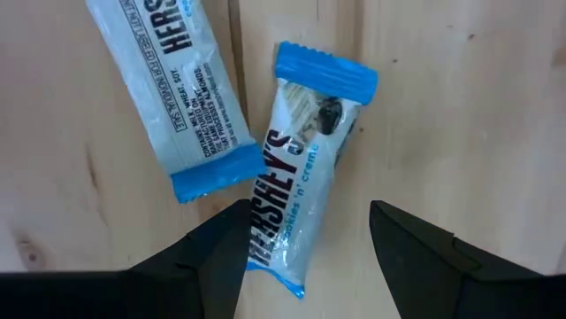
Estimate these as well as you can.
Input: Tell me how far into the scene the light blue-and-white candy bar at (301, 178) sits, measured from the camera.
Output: 100 mm.
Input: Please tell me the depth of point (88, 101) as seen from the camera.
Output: 92 mm.
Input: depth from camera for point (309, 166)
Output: 100 mm.
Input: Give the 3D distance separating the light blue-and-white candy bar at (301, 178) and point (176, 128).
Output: 44 mm.
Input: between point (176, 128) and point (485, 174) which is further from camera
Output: Point (485, 174).
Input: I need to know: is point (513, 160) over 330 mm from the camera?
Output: No.
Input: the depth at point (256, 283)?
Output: 129 mm.
